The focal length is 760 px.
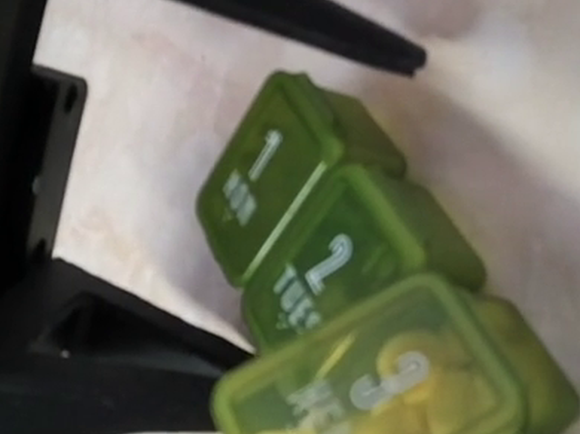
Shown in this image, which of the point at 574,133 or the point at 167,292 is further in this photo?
the point at 167,292

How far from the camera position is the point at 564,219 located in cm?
12.7

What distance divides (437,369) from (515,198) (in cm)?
4.6

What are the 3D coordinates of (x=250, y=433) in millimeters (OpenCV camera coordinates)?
(-6, 31, 107)

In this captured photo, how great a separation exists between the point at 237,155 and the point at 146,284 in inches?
3.19

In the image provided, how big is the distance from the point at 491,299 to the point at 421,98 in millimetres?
52

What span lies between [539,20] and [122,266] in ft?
0.498

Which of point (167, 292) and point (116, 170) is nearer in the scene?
point (167, 292)

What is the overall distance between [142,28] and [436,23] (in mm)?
133

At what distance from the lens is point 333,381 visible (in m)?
0.107

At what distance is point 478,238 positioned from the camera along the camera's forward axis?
0.140 meters

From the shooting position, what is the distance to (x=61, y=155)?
17.6 centimetres

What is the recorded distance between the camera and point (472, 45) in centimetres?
14.9

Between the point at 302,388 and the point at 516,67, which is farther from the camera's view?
the point at 516,67

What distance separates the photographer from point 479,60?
0.147 m

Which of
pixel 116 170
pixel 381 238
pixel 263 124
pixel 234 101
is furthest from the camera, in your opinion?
pixel 116 170

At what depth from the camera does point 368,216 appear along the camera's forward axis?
0.420 ft

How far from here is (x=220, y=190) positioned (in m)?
0.162

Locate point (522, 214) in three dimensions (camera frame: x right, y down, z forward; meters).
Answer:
(0.042, 0.000, 0.134)

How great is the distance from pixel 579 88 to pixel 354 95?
2.24 inches

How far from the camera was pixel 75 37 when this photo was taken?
30.3cm

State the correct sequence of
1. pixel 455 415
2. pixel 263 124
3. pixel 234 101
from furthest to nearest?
1. pixel 234 101
2. pixel 263 124
3. pixel 455 415

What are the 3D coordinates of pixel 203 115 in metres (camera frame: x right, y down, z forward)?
(-0.025, -0.030, 0.219)
